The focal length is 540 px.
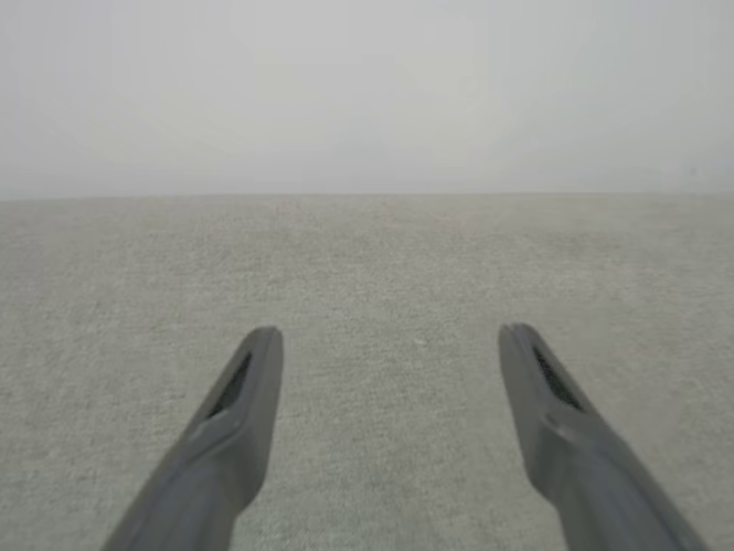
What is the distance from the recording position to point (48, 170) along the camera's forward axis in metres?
0.49

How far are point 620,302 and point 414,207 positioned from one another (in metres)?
0.14

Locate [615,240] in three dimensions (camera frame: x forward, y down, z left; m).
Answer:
(0.321, -0.022, -0.150)

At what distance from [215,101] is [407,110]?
181 millimetres

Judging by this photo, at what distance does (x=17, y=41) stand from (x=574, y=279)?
0.45 m

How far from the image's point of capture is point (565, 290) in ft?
0.89

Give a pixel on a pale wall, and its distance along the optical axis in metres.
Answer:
(242,42), 0.468 metres

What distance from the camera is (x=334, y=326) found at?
0.24 metres

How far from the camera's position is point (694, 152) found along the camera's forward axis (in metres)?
0.65

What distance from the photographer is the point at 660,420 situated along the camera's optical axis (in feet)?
0.66

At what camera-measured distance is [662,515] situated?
2.48 inches

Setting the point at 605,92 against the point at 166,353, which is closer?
the point at 166,353

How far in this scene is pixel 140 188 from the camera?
517mm

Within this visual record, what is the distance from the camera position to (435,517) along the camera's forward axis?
16.6 cm

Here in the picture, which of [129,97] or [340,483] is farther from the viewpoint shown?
[129,97]

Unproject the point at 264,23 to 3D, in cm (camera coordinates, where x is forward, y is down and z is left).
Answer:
(46.2, -21.6, 8.7)

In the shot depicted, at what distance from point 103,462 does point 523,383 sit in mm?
147

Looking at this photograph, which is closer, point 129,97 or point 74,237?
point 74,237
